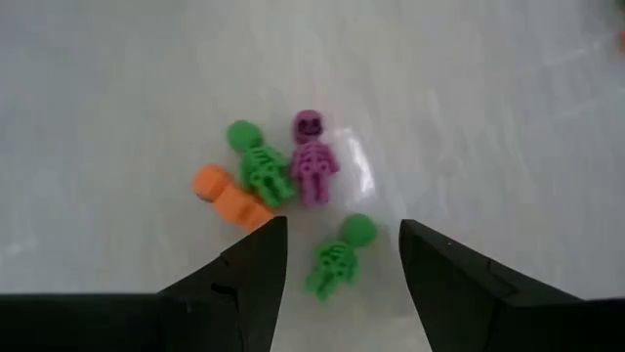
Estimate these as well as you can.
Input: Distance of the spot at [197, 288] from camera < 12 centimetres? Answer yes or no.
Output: Yes
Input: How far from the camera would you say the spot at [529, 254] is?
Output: 14.6 centimetres
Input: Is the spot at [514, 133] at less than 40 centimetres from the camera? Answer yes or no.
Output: Yes
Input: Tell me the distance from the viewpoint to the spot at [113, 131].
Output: 15.4 centimetres
